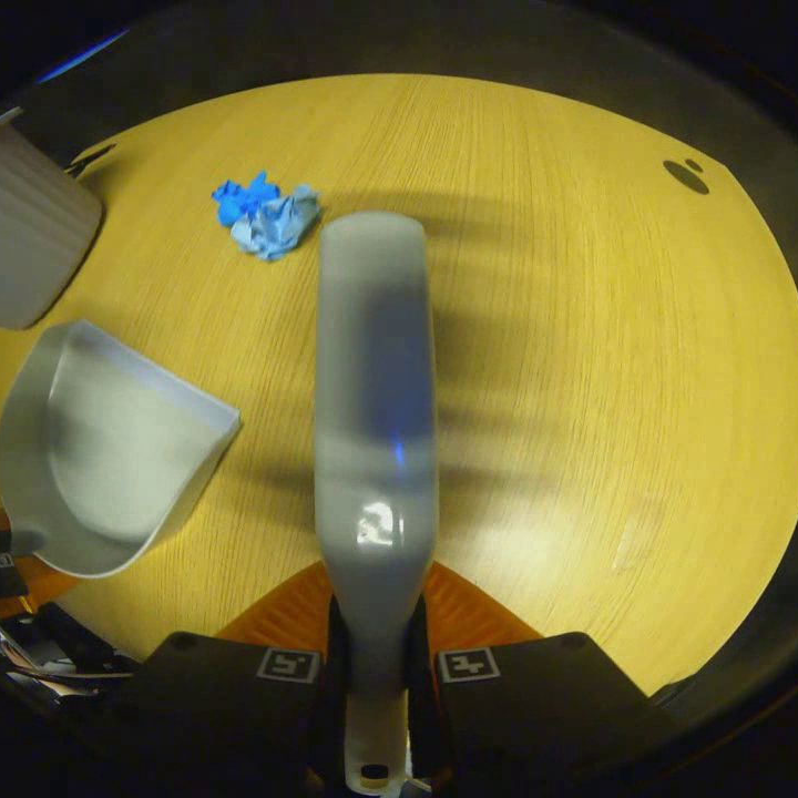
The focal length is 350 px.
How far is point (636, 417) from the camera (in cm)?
15.1
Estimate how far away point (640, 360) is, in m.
0.153
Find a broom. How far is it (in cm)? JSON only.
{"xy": [372, 410], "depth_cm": 9.0}
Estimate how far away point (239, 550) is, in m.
0.176
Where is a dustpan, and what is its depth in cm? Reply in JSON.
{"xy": [109, 454], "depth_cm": 19.2}
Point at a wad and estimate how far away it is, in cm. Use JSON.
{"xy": [269, 216], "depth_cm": 16.2}
